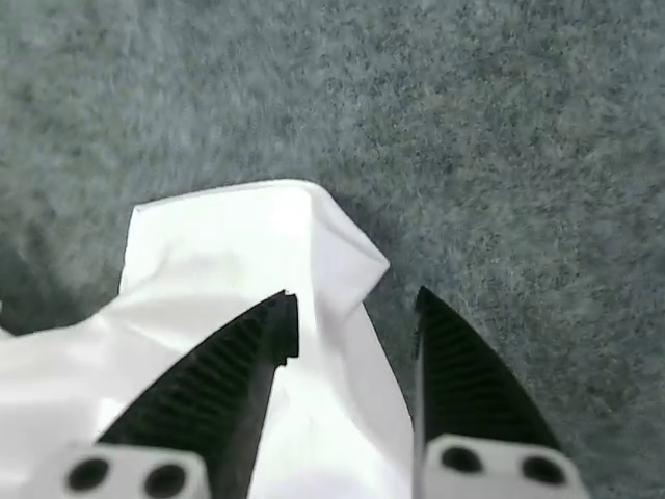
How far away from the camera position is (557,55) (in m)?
0.161

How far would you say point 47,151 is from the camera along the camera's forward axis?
0.162 metres

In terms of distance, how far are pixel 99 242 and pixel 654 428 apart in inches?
8.62

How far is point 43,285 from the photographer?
16.8 centimetres

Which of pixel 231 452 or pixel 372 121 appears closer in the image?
pixel 231 452

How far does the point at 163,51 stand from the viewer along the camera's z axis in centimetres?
15.7

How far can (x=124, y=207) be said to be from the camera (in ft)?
0.539

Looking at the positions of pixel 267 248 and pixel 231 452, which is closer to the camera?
pixel 231 452

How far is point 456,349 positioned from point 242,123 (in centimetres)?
10.2

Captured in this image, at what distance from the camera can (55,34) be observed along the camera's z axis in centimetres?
15.7

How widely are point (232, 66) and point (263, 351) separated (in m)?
0.100

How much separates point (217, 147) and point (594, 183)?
132 millimetres

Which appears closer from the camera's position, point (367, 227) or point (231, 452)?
point (231, 452)

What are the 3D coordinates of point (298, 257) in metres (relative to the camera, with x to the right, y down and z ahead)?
(-0.009, 0.004, 0.156)

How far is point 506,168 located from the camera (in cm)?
16.6

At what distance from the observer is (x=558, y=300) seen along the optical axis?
0.173 metres

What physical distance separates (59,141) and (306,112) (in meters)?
0.084

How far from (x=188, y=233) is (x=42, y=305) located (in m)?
0.060

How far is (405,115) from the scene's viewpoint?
16.3cm

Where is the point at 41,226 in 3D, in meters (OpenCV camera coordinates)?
(-0.100, -0.006, 0.165)

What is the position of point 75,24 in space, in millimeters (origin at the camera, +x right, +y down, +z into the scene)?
(-83, -72, 156)
